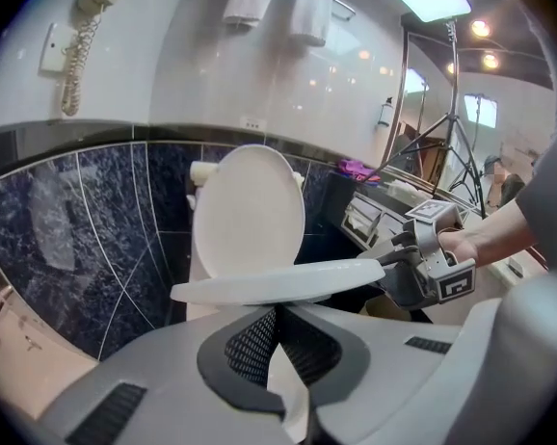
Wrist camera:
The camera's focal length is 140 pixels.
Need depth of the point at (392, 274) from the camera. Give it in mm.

roughly 178 millimetres

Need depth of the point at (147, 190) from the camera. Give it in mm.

roughly 474 millimetres

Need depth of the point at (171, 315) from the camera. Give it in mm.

roughly 624 millimetres

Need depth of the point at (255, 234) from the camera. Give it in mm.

roughly 463 millimetres

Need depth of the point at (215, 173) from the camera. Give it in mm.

roughly 369 millimetres

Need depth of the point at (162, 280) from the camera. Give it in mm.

roughly 600 millimetres

